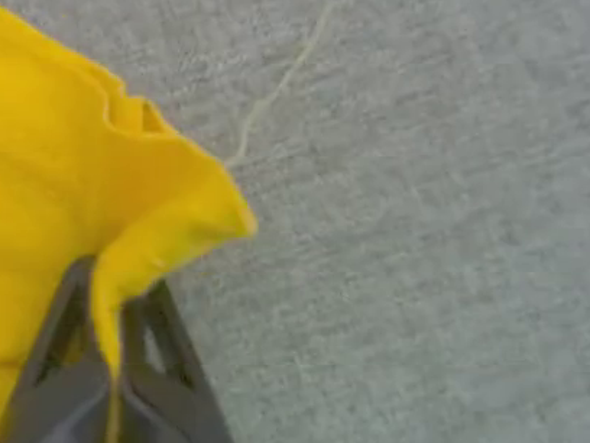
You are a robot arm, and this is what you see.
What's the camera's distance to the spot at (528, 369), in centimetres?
13.9cm
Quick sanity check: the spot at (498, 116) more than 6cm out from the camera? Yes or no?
yes
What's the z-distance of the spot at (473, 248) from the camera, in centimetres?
13.9cm
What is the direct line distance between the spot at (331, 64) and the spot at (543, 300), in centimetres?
5.5cm
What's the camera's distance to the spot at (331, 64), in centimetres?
13.2cm
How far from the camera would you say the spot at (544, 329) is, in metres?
0.141m
